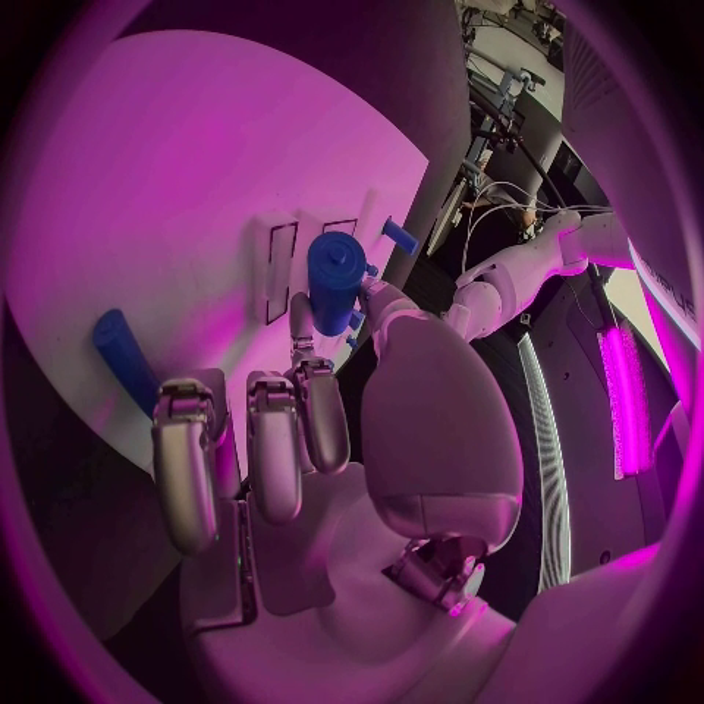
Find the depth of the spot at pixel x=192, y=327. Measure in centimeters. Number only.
8.4

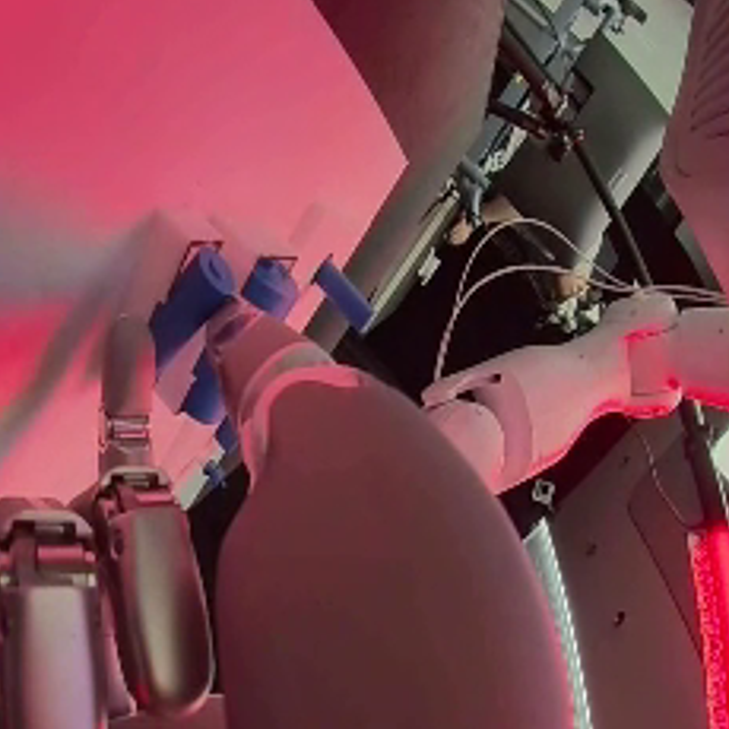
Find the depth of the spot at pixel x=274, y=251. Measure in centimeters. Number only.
15.3

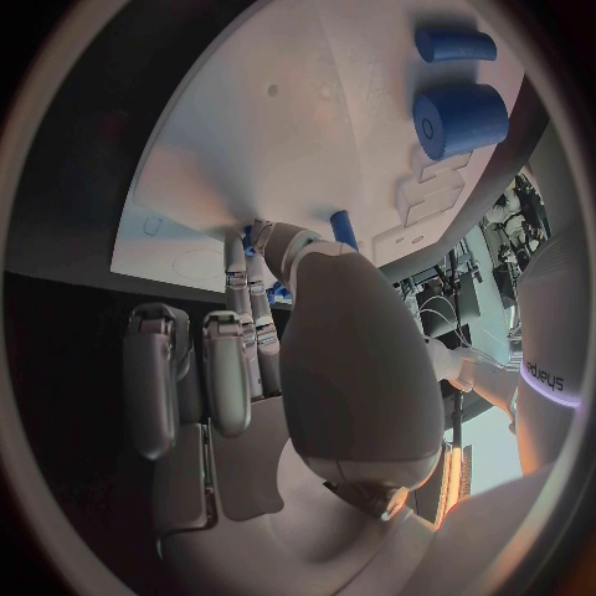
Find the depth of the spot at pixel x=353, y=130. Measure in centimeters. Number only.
7.6

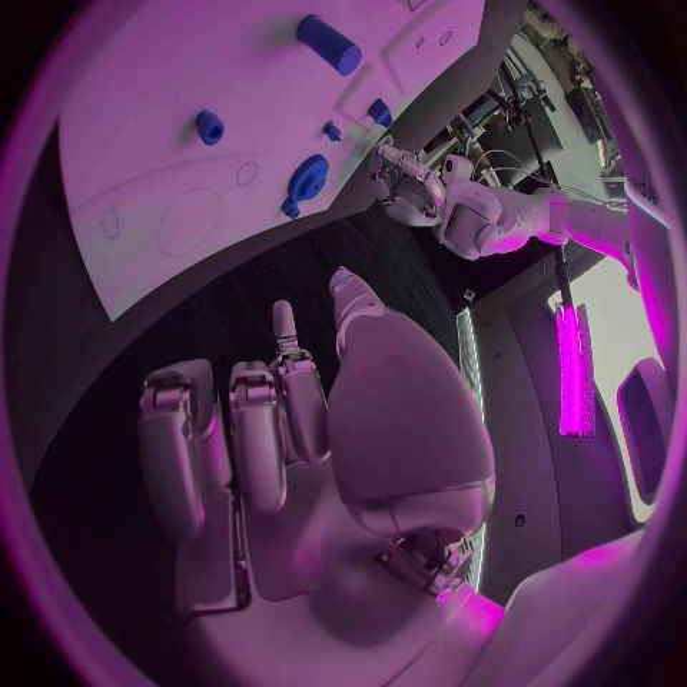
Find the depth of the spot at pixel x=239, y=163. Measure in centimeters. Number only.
12.3

